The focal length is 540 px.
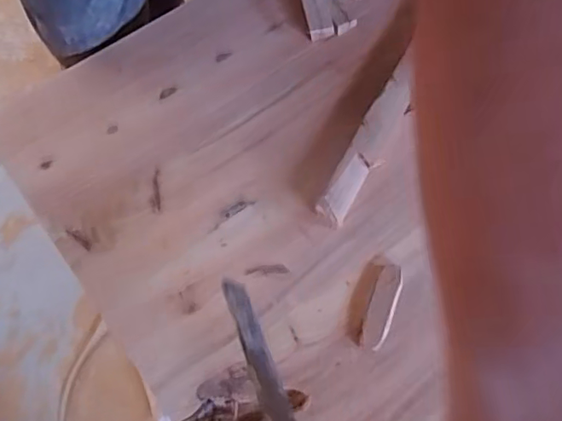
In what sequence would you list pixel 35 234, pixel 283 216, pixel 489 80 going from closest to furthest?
pixel 489 80
pixel 283 216
pixel 35 234

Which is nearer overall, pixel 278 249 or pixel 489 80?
pixel 489 80

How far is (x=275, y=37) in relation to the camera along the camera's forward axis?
50.4cm

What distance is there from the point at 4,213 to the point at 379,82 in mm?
816

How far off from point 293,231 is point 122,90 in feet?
0.670

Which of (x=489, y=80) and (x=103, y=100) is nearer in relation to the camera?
(x=489, y=80)

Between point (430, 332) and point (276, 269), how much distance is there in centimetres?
11.5

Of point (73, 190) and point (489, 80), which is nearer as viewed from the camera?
point (489, 80)

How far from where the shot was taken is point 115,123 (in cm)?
46.1

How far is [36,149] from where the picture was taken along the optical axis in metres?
0.455

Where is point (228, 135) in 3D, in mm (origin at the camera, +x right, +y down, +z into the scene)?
(-44, -63, 454)

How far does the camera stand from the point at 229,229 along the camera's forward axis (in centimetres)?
40.9

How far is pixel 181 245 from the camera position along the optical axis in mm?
407

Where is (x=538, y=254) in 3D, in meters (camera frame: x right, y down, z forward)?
(0.071, 0.012, 0.149)

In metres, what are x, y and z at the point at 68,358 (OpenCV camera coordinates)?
(-0.346, 0.241, 0.879)

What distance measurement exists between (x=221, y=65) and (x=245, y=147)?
92 millimetres

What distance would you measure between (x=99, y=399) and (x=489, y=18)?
83.7 centimetres

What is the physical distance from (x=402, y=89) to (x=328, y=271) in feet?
0.554

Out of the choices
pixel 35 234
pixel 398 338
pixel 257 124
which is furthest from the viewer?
pixel 35 234

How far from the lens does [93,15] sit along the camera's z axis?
49.3 centimetres

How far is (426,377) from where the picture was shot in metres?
0.355

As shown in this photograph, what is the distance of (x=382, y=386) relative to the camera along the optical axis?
13.93 inches

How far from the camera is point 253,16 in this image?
0.515 m
